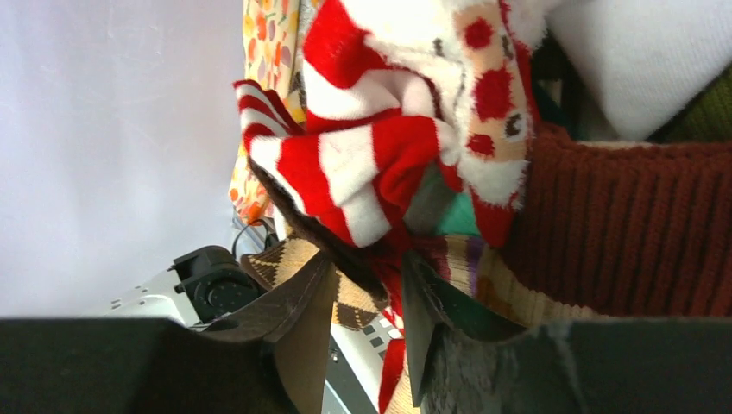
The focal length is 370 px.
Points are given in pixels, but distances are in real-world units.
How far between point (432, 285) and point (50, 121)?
690 millimetres

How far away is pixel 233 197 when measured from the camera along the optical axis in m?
0.656

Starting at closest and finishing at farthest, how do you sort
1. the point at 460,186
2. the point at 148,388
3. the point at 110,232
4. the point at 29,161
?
the point at 148,388 → the point at 460,186 → the point at 29,161 → the point at 110,232

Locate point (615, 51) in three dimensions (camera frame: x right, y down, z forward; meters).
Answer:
(0.062, -0.041, 0.094)

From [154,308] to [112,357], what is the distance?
440mm

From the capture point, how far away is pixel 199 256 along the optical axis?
454 millimetres

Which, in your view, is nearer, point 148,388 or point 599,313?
point 148,388

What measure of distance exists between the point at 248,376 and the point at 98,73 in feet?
2.272

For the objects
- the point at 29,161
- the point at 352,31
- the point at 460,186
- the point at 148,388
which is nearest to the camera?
the point at 148,388

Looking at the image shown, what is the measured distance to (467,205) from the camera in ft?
0.447

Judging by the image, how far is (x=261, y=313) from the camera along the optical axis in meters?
0.081

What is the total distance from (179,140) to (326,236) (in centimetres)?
63.6

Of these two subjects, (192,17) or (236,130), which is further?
(236,130)

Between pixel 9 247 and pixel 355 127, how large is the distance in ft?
2.442

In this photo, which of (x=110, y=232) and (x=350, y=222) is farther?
(x=110, y=232)

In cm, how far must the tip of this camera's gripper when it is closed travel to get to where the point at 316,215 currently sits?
3.8

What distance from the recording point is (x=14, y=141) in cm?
54.1

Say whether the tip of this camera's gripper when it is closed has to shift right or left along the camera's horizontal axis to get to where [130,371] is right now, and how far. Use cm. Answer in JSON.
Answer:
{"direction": "left", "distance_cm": 1.9}

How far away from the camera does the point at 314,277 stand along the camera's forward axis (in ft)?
0.360

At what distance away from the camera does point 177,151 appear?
66.7 centimetres

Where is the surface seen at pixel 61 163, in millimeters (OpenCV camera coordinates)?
(-485, -75, 581)

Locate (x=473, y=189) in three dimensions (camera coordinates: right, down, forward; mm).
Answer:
(30, -6, 108)

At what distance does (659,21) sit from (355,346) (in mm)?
215

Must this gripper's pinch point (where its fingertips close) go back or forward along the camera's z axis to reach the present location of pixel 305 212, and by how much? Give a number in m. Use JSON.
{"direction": "back", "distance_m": 0.026}

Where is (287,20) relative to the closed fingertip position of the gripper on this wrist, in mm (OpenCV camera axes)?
(-110, -278, 354)

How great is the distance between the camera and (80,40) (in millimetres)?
540

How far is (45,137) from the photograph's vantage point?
0.558 metres
